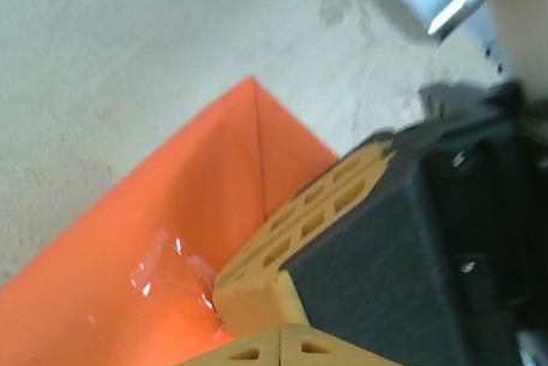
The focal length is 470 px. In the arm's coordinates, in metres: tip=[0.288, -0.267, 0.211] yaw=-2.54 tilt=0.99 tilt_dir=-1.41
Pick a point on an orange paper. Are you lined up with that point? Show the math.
Orange paper: at (107, 310)
Spot straight below the gripper: (187, 353)
Error right in the image ≈ -0.025 m
Error up in the image ≈ 0.010 m
Image right, in the arm's axes = (cos(yaw), sin(yaw)) = (cos(-2.54), sin(-2.54)) = (-0.824, -0.566)
Image up, in the arm's axes = (-sin(yaw), cos(yaw)) = (0.566, -0.824)
Move = error right * image right + error up * image up = -0.025 * (-0.824, -0.566) + 0.010 * (0.566, -0.824) = (0.026, 0.006) m
Target = tip + move = (0.288, -0.267) + (0.026, 0.006) = (0.314, -0.261) m
Distance to move = sqrt(0.026^2 + 0.006^2) = 0.027 m
Lined up (within 0.02 m)? 0.027 >= 0.02, so no
